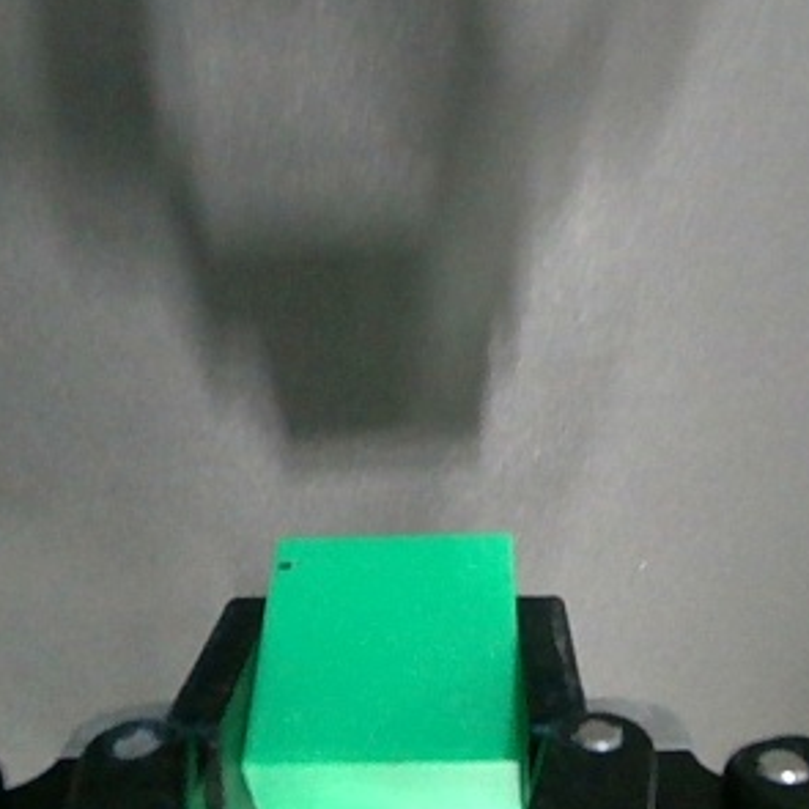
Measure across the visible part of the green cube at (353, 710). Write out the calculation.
Actual size: about 3.3 cm
Edge pixels: (252, 712), (521, 707)
Size in pixels = sqrt((521 - 252)^2 + (712 - 707)^2) = 269 px
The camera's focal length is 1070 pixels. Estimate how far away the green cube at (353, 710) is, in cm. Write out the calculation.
Depth = focal length * actual size / size in pixels = 1070 * 3.3 / 269 = 13.1 cm
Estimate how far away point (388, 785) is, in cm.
12.8
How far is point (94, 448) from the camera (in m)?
0.19
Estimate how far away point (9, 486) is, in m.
0.19
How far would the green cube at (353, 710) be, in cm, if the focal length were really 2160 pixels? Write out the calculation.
Depth = focal length * actual size / size in pixels = 2160 * 3.3 / 269 = 26.5 cm
